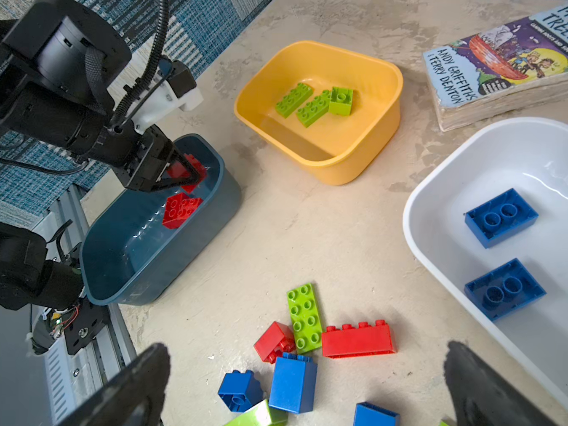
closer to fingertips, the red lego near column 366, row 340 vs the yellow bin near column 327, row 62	The red lego
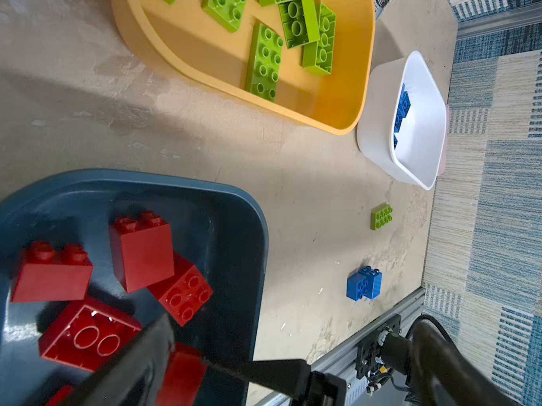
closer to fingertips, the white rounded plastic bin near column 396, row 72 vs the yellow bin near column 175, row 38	The yellow bin
